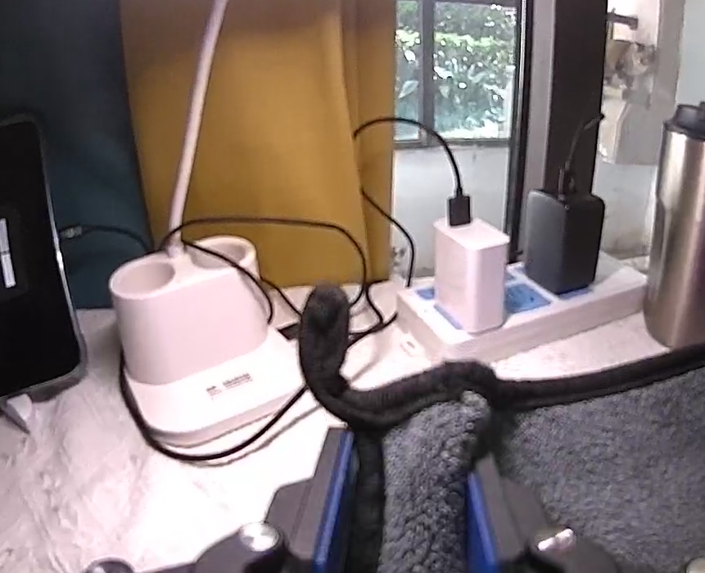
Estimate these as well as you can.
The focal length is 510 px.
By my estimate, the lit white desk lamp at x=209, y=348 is 11 in from the camera.
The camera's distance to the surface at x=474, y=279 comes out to 11 in.
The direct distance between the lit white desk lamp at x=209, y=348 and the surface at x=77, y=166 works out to 6 in.
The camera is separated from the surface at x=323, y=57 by 10 in.
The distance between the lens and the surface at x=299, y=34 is 10 in.
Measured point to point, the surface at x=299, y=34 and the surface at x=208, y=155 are 3 in apart.
